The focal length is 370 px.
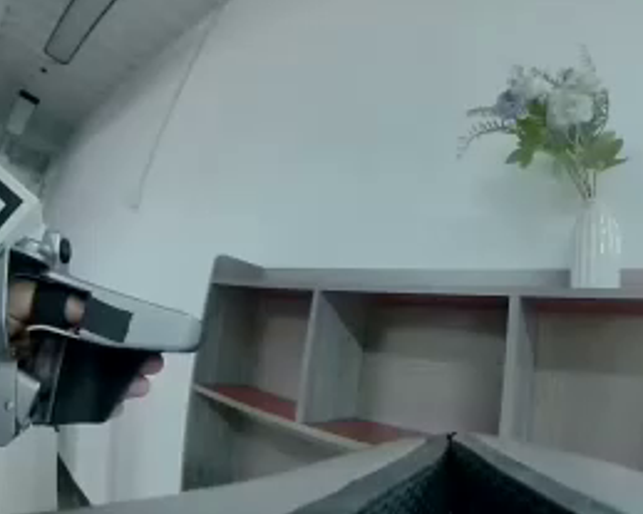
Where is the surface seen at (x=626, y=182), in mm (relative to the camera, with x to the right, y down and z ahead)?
(442, -117, 423)

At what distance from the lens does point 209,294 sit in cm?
80.5

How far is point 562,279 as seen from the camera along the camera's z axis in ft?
1.502

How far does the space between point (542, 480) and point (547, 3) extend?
90.7cm

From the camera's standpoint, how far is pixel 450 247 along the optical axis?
0.602 metres

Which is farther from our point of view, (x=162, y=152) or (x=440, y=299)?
(x=162, y=152)

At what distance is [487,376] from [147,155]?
1.816m

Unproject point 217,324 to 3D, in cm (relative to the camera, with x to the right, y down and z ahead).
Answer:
(-22.0, 13.7, 81.2)

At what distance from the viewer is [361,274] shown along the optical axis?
0.714m

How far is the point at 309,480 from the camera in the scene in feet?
0.284

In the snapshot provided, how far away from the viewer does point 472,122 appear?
0.642 m

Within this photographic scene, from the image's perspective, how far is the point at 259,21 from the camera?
1.509m

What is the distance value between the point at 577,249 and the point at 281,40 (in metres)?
1.276

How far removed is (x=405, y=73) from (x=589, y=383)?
75.4cm

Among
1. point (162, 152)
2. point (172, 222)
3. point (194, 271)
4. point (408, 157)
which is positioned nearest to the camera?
point (408, 157)

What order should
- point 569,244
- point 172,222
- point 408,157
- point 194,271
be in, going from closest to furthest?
1. point 569,244
2. point 408,157
3. point 194,271
4. point 172,222

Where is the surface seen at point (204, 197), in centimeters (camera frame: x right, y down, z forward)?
(-37.5, -18.6, 124.0)

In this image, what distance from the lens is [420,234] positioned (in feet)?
2.132

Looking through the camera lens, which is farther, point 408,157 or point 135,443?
point 135,443

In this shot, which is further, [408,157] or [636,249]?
[408,157]

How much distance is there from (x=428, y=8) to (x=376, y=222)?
23.79 inches

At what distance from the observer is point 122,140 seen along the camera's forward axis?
225.2cm

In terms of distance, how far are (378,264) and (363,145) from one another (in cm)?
29.1
